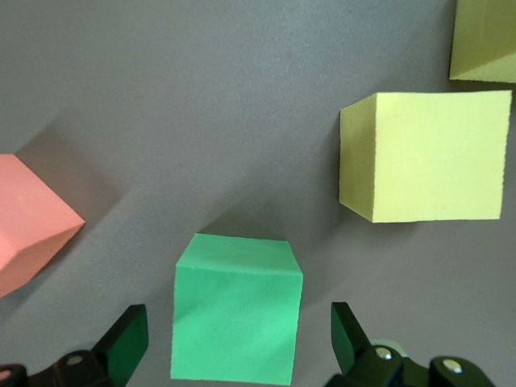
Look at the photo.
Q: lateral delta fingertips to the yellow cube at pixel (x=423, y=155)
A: 0.086 metres right
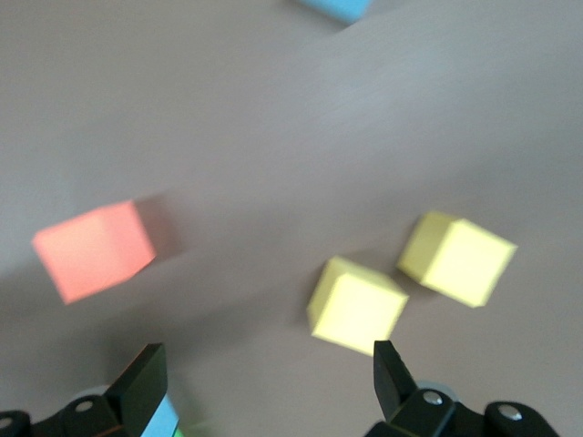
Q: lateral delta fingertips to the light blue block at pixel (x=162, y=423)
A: 0.124 metres left
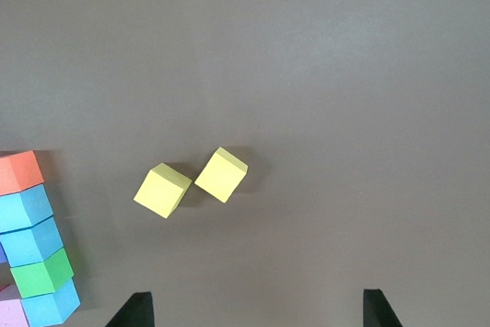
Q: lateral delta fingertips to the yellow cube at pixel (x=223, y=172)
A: 0.080 metres left
